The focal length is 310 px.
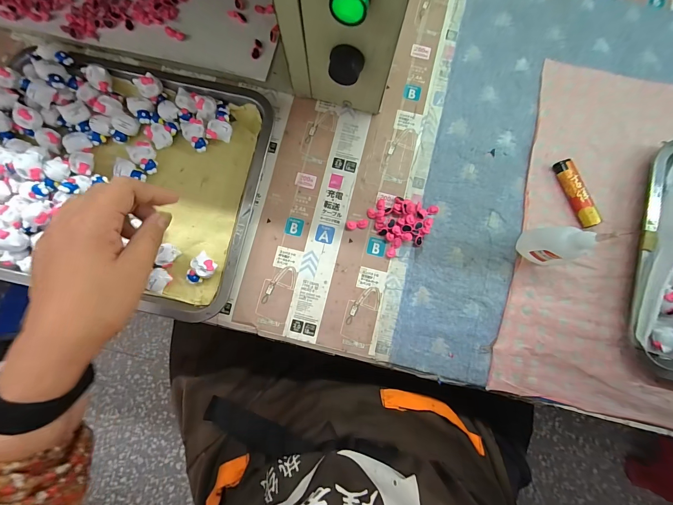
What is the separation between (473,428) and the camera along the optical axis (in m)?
0.407

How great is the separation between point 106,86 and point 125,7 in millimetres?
106

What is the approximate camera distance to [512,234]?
34.9 centimetres

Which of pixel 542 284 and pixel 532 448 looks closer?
pixel 542 284

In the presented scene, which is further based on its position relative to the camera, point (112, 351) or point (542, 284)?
point (112, 351)

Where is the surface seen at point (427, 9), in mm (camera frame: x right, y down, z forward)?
(111, -298, 380)

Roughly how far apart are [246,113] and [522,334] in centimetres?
39.8

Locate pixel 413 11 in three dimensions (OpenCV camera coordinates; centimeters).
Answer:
(9.5, -29.4, 37.8)

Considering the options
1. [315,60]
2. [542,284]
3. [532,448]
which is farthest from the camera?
[532,448]

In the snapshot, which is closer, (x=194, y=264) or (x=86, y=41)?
(x=194, y=264)

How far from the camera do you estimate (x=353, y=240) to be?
13.79 inches

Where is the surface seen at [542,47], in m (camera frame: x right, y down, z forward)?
(0.250, -0.248, 0.375)

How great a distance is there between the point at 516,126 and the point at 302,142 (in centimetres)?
25.2

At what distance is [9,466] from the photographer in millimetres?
202

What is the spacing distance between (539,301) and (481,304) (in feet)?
0.214

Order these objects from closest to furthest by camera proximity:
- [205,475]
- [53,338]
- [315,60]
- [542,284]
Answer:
1. [53,338]
2. [315,60]
3. [542,284]
4. [205,475]

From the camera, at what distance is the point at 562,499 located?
941mm

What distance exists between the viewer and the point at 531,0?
15.06 inches

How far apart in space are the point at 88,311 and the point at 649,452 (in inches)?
50.02

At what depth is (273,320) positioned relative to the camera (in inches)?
13.42

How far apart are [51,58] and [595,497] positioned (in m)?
1.574

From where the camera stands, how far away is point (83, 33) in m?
0.362

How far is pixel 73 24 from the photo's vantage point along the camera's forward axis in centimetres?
36.2
